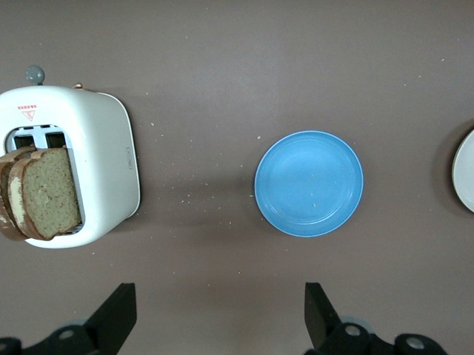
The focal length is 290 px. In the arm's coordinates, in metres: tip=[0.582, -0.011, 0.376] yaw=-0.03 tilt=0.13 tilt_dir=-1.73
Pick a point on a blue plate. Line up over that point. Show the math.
Blue plate: at (308, 177)
Going straight down, the gripper lands at: (237, 169)
Error right in the picture ≈ 0.134 m
Error up in the picture ≈ -0.017 m
Picture right, in the arm's axes = (cos(yaw), sin(yaw)) = (cos(-0.03), sin(-0.03)) = (1.000, -0.030)
Picture up, in the arm's axes = (-sin(yaw), cos(yaw)) = (0.030, 1.000)
Move = error right * picture right + error up * picture up = 0.134 * (1.000, -0.030) + (-0.017) * (0.030, 1.000) = (0.133, -0.021) m
New position = tip + move = (0.582, -0.011) + (0.133, -0.021) = (0.715, -0.032) m
Length of the move = sqrt(0.133^2 + (-0.021)^2) = 0.135 m
Lined up already (within 0.02 m)? 0.135 >= 0.02, so no
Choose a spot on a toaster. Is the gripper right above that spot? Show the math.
Toaster: at (86, 121)
Going straight down, the gripper lands at: (237, 169)
Error right in the picture ≈ -0.196 m
Error up in the picture ≈ 0.094 m
Picture right, in the arm's axes = (cos(yaw), sin(yaw)) = (cos(-0.03), sin(-0.03)) = (1.000, -0.030)
Picture up, in the arm's axes = (-sin(yaw), cos(yaw)) = (0.030, 1.000)
Move = error right * picture right + error up * picture up = -0.196 * (1.000, -0.030) + 0.094 * (0.030, 1.000) = (-0.193, 0.100) m
New position = tip + move = (0.582, -0.011) + (-0.193, 0.100) = (0.389, 0.089) m
Length of the move = sqrt((-0.193)^2 + 0.100^2) = 0.217 m
Lined up (within 0.02 m)? 0.217 >= 0.02, so no
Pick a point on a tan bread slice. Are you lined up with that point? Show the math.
Tan bread slice: at (41, 190)
Going straight down, the gripper lands at: (237, 169)
Error right in the picture ≈ -0.227 m
Error up in the picture ≈ 0.016 m (measured in the arm's xy plane; from this camera angle, the point appears below the landing spot)
Picture right, in the arm's axes = (cos(yaw), sin(yaw)) = (cos(-0.03), sin(-0.03)) = (1.000, -0.030)
Picture up, in the arm's axes = (-sin(yaw), cos(yaw)) = (0.030, 1.000)
Move = error right * picture right + error up * picture up = -0.227 * (1.000, -0.030) + 0.016 * (0.030, 1.000) = (-0.227, 0.023) m
New position = tip + move = (0.582, -0.011) + (-0.227, 0.023) = (0.355, 0.012) m
Length of the move = sqrt((-0.227)^2 + 0.023^2) = 0.228 m
Lined up (within 0.02 m)? 0.228 >= 0.02, so no
